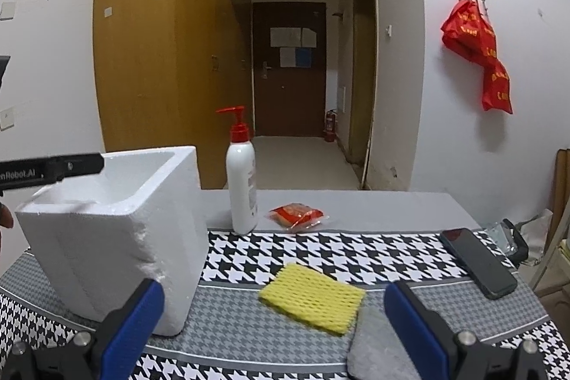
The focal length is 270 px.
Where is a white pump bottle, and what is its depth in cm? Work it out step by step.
Position in the image: (241, 188)
Edge pixels: (226, 172), (255, 168)
Size in pixels = sqrt((255 - 226)^2 + (172 - 168)^2) = 29 px
Actual size ≈ 4.3 cm
Depth = focal length * actual size / size in pixels = 270 * 4.3 / 29 = 40.0 cm
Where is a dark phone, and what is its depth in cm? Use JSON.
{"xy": [479, 263], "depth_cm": 31.4}
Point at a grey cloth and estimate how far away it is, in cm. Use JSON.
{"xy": [386, 357], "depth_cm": 20.5}
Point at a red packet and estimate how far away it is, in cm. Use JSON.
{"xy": [295, 214], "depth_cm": 44.2}
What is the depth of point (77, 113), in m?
1.148
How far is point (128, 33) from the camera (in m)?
1.107
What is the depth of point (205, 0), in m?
1.417
